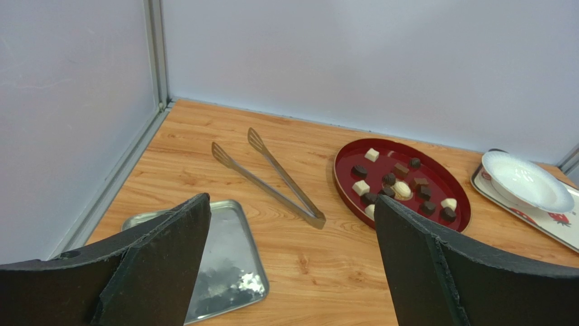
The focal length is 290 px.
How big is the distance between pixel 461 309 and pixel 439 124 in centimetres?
83.7

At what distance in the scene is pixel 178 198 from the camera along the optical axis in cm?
51.3

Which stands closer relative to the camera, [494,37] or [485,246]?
[485,246]

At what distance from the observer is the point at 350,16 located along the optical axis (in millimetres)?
645

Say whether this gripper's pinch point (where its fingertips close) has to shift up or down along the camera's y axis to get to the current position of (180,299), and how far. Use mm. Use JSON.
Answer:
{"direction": "down", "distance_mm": 31}

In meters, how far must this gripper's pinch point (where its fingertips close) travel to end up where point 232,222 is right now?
0.369

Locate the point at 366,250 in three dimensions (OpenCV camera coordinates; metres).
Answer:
(0.127, 0.146, 0.510)

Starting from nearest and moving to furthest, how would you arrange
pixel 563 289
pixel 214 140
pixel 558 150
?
pixel 563 289 → pixel 214 140 → pixel 558 150

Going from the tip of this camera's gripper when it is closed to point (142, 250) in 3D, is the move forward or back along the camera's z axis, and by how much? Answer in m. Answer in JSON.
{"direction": "back", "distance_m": 0.068}

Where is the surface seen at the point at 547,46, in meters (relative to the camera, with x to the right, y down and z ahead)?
(0.592, -0.278, 0.678)

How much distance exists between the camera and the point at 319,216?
54.2 cm

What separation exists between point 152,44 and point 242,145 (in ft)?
1.030

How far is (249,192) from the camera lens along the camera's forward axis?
556 mm

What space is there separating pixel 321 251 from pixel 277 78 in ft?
1.472

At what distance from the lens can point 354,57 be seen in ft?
2.301

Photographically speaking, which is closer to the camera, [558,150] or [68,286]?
[68,286]

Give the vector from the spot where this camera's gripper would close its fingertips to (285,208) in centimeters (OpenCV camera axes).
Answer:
(-1.4, 6.0, 39.5)

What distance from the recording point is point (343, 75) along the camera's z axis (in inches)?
28.73

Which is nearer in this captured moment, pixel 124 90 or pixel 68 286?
pixel 68 286

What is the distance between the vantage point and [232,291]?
0.409m

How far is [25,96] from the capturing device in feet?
1.159

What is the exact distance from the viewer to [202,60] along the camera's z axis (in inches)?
28.06

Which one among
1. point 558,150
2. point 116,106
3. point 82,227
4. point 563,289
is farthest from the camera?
point 558,150

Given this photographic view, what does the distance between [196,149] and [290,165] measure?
0.201 m

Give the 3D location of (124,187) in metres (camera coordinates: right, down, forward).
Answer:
(-0.295, 0.038, 0.508)

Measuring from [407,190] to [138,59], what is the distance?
2.116ft

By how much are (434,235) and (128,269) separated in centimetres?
8.8
